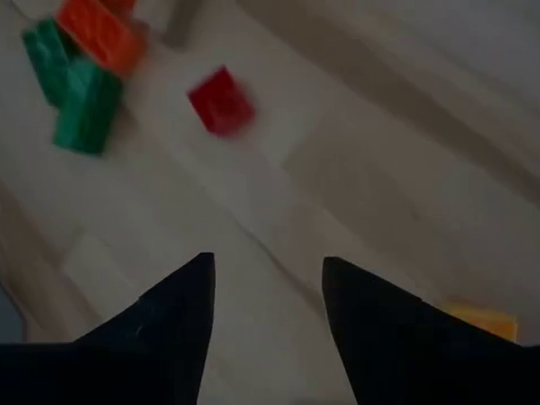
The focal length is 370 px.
Along the camera's viewing axis, the surface at (275, 70) is 0.25 m out.
The camera sees the red brick at (221, 102) at a depth of 0.23 m.
In this photo, of the surface at (369, 56) and the surface at (72, 207), the more distant one is the surface at (72, 207).
Measured in 3D, the distance from the surface at (420, 102) to the red brick at (221, 102) is 0.12 m.
In the comparison between the surface at (311, 369) and the surface at (178, 275), the closer to the camera is the surface at (178, 275).
Judging by eye, the surface at (162, 227) is 0.27 m from the camera.
The camera is separated from the surface at (420, 102) by 0.23 m.
